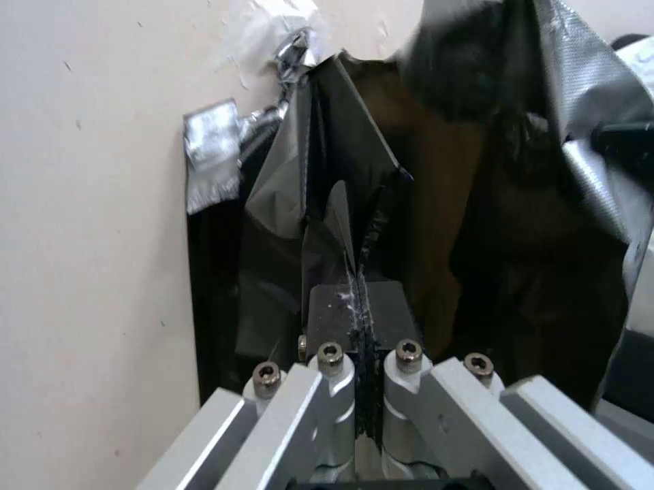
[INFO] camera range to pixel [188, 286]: 0.41 m
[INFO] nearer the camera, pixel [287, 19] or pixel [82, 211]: pixel [82, 211]
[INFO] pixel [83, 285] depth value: 0.35 m
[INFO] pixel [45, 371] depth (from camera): 0.35 m
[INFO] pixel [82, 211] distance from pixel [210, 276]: 0.14 m
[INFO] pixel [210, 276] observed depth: 0.40 m
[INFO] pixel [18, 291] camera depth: 0.33 m
